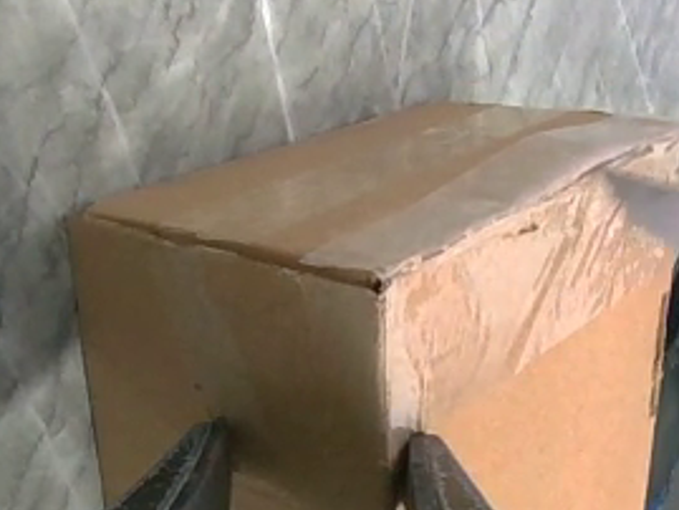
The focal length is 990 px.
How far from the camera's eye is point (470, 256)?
0.456 ft

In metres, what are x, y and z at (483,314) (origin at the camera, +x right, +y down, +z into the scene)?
(0.021, 0.009, 0.146)

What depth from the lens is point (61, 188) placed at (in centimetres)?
15.6

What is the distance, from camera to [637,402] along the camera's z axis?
0.697 feet

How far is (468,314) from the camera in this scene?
142mm

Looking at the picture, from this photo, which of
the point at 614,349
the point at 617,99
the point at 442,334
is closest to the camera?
the point at 442,334

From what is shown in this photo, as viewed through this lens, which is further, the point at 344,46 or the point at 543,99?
the point at 543,99

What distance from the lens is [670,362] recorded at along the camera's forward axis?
1.413ft

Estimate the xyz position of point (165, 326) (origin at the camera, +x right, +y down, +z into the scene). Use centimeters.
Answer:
(-2.6, 1.1, 14.9)

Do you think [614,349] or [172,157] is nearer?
[172,157]

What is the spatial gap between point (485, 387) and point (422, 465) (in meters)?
0.031

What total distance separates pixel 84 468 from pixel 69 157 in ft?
0.176

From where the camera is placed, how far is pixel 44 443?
0.531 feet

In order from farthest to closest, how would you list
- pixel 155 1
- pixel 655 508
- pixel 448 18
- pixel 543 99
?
pixel 655 508 → pixel 543 99 → pixel 448 18 → pixel 155 1

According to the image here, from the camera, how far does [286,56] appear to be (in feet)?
0.634

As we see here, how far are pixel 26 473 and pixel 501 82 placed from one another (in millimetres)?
161

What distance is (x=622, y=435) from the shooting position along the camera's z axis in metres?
0.209

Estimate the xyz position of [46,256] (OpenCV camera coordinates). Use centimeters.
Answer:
(-4.6, 0.0, 15.6)

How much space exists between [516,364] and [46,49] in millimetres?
87

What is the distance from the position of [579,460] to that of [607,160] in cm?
6.0

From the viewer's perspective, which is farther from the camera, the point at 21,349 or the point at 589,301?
the point at 589,301

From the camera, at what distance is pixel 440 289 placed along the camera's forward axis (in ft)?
0.440

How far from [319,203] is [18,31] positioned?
50mm
